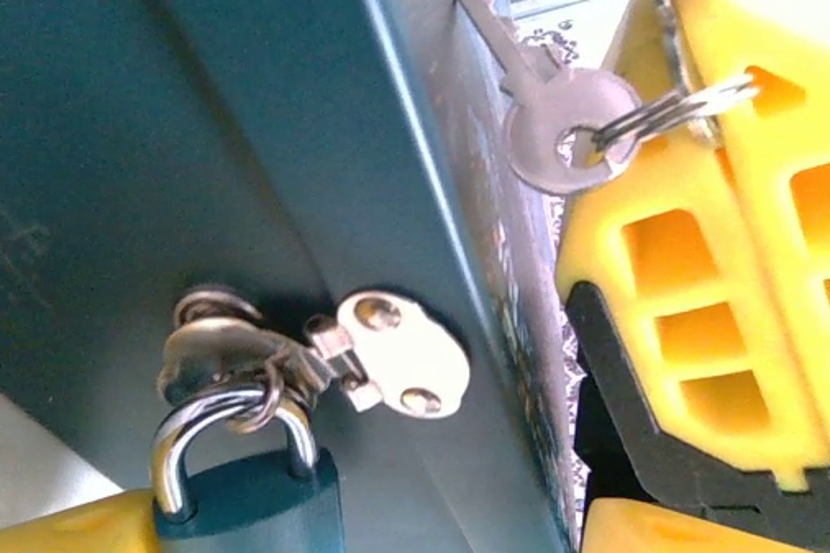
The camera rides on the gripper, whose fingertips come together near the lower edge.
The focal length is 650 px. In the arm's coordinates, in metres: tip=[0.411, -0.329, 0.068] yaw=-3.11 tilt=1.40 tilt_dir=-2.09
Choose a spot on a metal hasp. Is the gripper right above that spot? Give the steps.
Metal hasp: at (394, 360)
Where the gripper would land: (380, 526)
Error right in the image ≈ -0.030 m (measured parallel to the ground, though from here the point appears right of the landing spot)
Error up in the image ≈ 0.012 m
Image right, in the arm's axes = (cos(yaw), sin(yaw)) = (cos(-3.11), sin(-3.11)) = (-1.000, -0.032)
Image up, in the arm's axes = (-sin(yaw), cos(yaw)) = (0.032, -1.000)
Move = error right × image right + error up × image up = -0.030 × (-1.000, -0.032) + 0.012 × (0.032, -1.000) = (0.030, -0.011) m
Target = tip + move = (0.411, -0.329) + (0.030, -0.011) = (0.441, -0.340) m
Distance to move = √(0.030² + (-0.011)²) = 0.032 m
Lined up (within 0.02 m)? 0.032 ≥ 0.02, so no
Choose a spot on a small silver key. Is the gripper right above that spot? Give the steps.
Small silver key: at (550, 122)
Where the gripper would land: (380, 526)
Error right in the image ≈ -0.041 m (measured parallel to the ground, though from here the point appears right of the landing spot)
Error up in the image ≈ 0.031 m
Image right, in the arm's axes = (cos(yaw), sin(yaw)) = (cos(-3.11), sin(-3.11)) = (-1.000, -0.032)
Image up, in the arm's axes = (-sin(yaw), cos(yaw)) = (0.032, -1.000)
Move = error right × image right + error up × image up = -0.041 × (-1.000, -0.032) + 0.031 × (0.032, -1.000) = (0.042, -0.030) m
Target = tip + move = (0.411, -0.329) + (0.042, -0.030) = (0.453, -0.359) m
Distance to move = √(0.042² + (-0.030)²) = 0.052 m
Lined up (within 0.02 m)? 0.052 ≥ 0.02, so no
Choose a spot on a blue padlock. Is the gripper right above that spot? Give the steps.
Blue padlock: at (250, 532)
Where the gripper would land: (380, 526)
Error right in the image ≈ -0.019 m
Error up in the image ≈ -0.003 m
Image right, in the arm's axes = (cos(yaw), sin(yaw)) = (cos(-3.11), sin(-3.11)) = (-1.000, -0.032)
Image up, in the arm's axes = (-sin(yaw), cos(yaw)) = (0.032, -1.000)
Move = error right × image right + error up × image up = -0.019 × (-1.000, -0.032) + (-0.003) × (0.032, -1.000) = (0.019, 0.004) m
Target = tip + move = (0.411, -0.329) + (0.019, 0.004) = (0.430, -0.325) m
Distance to move = √(0.019² + 0.004²) = 0.019 m
Lined up (within 0.02 m)? 0.019 < 0.02, so yes
